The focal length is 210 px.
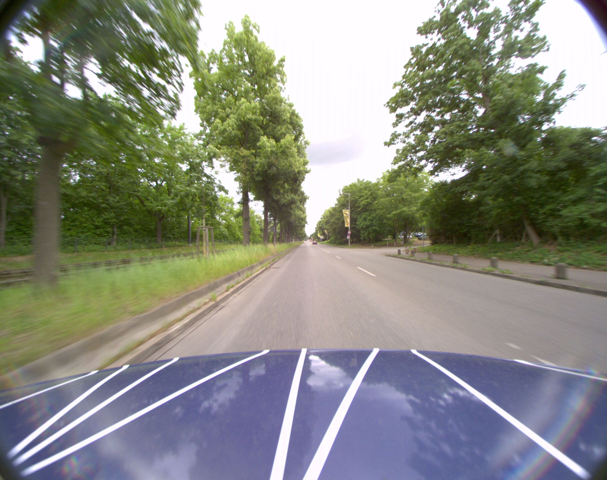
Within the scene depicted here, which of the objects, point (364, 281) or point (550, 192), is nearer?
point (364, 281)

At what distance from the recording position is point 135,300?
427 centimetres

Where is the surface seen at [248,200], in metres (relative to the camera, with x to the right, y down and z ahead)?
(-4.62, -3.42, 17.51)

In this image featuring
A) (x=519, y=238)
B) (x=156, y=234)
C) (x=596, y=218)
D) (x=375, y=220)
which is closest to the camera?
(x=596, y=218)

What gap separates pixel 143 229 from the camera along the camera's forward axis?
2443 centimetres

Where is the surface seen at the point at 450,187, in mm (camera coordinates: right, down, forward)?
(10924, -4134, 16006)

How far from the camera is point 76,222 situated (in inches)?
709

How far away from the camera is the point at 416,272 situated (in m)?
11.1

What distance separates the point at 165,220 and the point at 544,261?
38.1 m

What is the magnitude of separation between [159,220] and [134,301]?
89.5ft

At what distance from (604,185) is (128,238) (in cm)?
3568

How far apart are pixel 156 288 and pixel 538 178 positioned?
17878 mm

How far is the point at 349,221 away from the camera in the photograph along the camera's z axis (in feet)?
144

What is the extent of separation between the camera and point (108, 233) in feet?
66.7

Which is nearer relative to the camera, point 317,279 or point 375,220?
point 317,279

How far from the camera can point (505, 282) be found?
27.3 feet

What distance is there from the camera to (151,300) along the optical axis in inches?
175

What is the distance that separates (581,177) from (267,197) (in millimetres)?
22852

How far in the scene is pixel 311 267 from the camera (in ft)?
44.7

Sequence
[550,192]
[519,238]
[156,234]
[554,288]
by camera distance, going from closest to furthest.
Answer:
1. [554,288]
2. [550,192]
3. [519,238]
4. [156,234]

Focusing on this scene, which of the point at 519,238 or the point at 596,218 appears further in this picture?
the point at 519,238

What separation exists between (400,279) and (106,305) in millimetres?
9166

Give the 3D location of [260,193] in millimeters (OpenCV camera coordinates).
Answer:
(-4676, -5156, 22488)
